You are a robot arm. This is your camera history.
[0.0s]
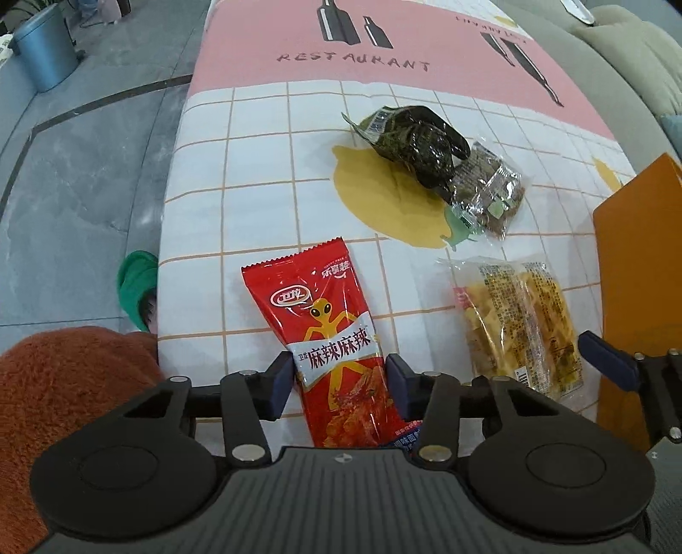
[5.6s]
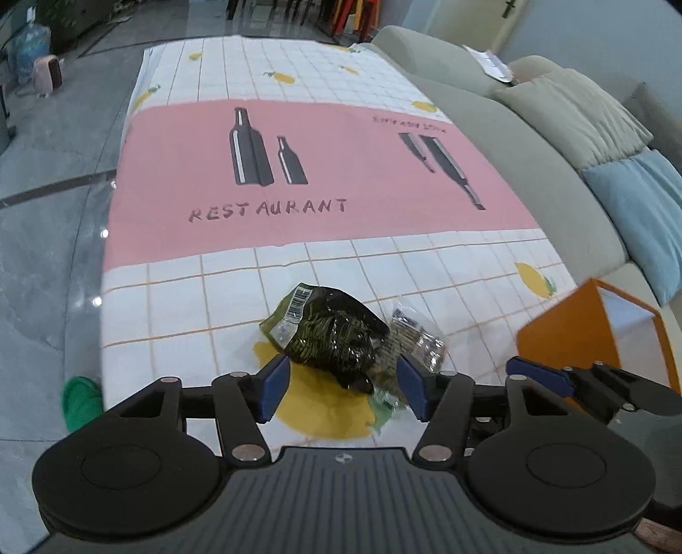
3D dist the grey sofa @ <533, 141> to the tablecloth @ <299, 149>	71 centimeters
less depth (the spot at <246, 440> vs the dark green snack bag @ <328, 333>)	The spot at <246, 440>
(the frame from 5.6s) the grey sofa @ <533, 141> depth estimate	71 centimeters
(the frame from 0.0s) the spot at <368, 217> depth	21 centimeters
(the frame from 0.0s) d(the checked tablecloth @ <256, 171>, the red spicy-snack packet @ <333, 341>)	13 centimeters
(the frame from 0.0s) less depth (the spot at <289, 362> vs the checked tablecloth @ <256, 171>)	The spot at <289, 362>
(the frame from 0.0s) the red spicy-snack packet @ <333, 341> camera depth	15 centimeters
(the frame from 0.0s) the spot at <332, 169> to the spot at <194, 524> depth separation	18 centimeters
